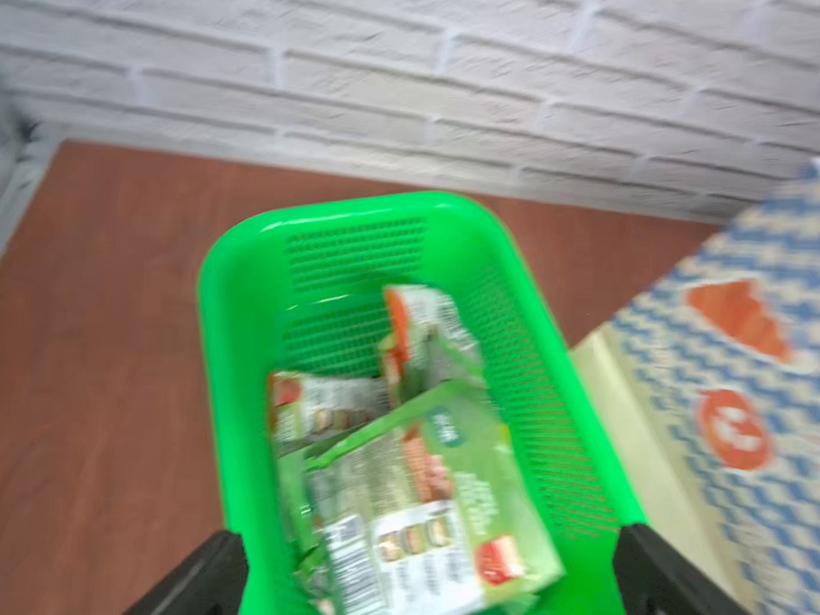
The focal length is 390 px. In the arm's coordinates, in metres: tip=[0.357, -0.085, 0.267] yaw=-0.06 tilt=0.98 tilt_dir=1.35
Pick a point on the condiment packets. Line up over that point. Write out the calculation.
Condiment packets: at (417, 501)
Going straight down, the gripper lands at: (367, 539)
Gap right in the picture ≈ 0.031 m
Gap up in the picture ≈ 0.022 m
Picture right, in the arm's axes = (cos(yaw), sin(yaw)) = (cos(-0.06), sin(-0.06)) = (0.998, -0.060)
Picture up, in the arm's axes = (-sin(yaw), cos(yaw)) = (0.060, 0.998)
Move = gap right × picture right + gap up × picture up = 0.031 × (0.998, -0.060) + 0.022 × (0.060, 0.998) = (0.032, 0.020) m
New position = tip + move = (0.357, -0.085) + (0.032, 0.020) = (0.389, -0.065) m
Length of the move = √(0.032² + 0.020²) = 0.038 m
Lined up before the move (within 0.02 m)? 0.038 ≥ 0.02, so no
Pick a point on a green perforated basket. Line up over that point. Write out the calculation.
Green perforated basket: at (220, 379)
Going straight down, the gripper lands at: (367, 539)
Gap right in the picture ≈ -0.104 m
Gap up in the picture ≈ 0.088 m
Picture right, in the arm's axes = (cos(yaw), sin(yaw)) = (cos(-0.06), sin(-0.06)) = (0.998, -0.060)
Picture up, in the arm's axes = (-sin(yaw), cos(yaw)) = (0.060, 0.998)
Move = gap right × picture right + gap up × picture up = -0.104 × (0.998, -0.060) + 0.088 × (0.060, 0.998) = (-0.099, 0.094) m
New position = tip + move = (0.357, -0.085) + (-0.099, 0.094) = (0.258, 0.009) m
Length of the move = √((-0.099)² + 0.094²) = 0.137 m
Lined up before the move (within 0.02 m)? 0.137 ≥ 0.02, so no
